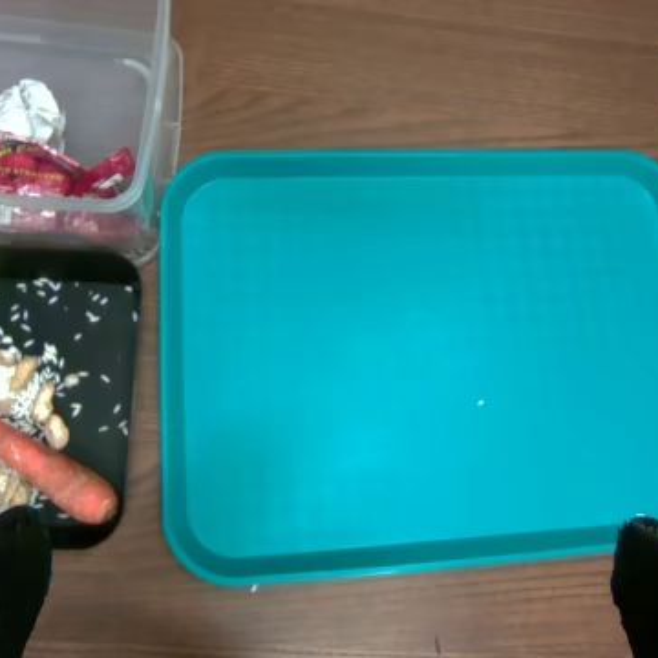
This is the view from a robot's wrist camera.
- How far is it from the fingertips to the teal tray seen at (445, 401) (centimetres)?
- About 34 cm.
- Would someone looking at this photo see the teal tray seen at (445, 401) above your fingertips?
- Yes.
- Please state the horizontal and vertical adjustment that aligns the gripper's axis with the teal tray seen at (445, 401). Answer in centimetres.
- 8 cm to the right, 16 cm down.
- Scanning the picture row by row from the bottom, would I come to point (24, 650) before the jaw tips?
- Yes.
